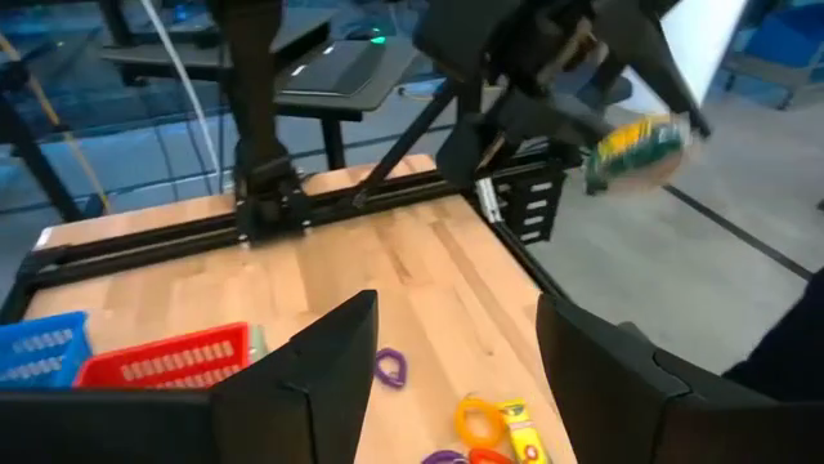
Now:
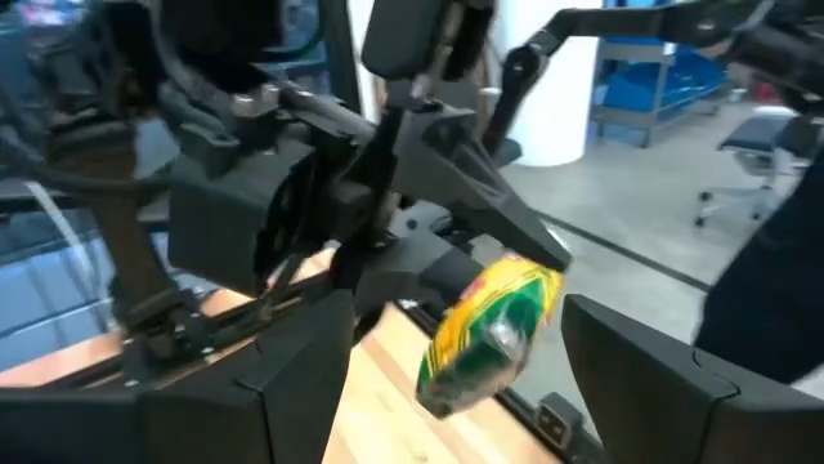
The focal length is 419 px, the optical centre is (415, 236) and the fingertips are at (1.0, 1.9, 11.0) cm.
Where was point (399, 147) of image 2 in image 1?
[601, 1]
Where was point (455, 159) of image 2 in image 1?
[651, 18]
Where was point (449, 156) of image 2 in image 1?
[648, 15]
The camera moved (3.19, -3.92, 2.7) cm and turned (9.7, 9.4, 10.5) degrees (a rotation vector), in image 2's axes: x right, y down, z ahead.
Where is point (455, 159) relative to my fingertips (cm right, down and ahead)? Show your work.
Match in image 1: (651, 18)
Lens distortion: small
Corrected for the turn = (651, 18) rotated by (-9.7, -9.4, -10.5) degrees = (524, 84)
Parallax in y = 84 - 159 = -75 px
Pixels from centre = 84 - 236 = -152 px
Depth = (focal length * move down - pixels from centre * move ahead) / parallax = (419 * (-3.92) - (-152) * 2.7) / (-75) = (-1642.48 - (-410.4)) / (-75) = -1232.08 / (-75) = 16.4 cm
Right of the camera = (x - centre x) * depth / focal length = (455 - 415) * 16.4 / 419 = 1.6 cm
Down from the camera = (y - centre y) * depth / focal length = (159 - 236) * 16.4 / 419 = -3.0 cm
Offset = (right, down, depth) - fingertips = (1.6, -3.0, 16.4) - (1.0, 1.9, 11.0) = (0.6, -4.9, 5.4) cm
Between the fingers? no
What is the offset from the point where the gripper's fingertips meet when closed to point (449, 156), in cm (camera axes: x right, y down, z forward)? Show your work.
Match in image 1: (648, 15)
Lens distortion: small
Corrected for the turn = (648, 15) rotated by (-9.7, -9.4, -10.5) degrees = (521, 82)
Parallax in y = 82 - 156 = -74 px
Pixels from centre = 82 - 236 = -154 px
Depth = (focal length * move down - pixels from centre * move ahead) / parallax = (419 * (-3.92) - (-154) * 2.7) / (-74) = (-1642.48 - (-415.8)) / (-74) = -1226.68 / (-74) = 16.6 cm
Right of the camera = (x - centre x) * depth / focal length = (449 - 415) * 16.6 / 419 = 1.3 cm
Down from the camera = (y - centre y) * depth / focal length = (156 - 236) * 16.6 / 419 = -3.2 cm
Offset = (right, down, depth) - fingertips = (1.3, -3.2, 16.6) - (1.0, 1.9, 11.0) = (0.3, -5.1, 5.6) cm
Between the fingers? no
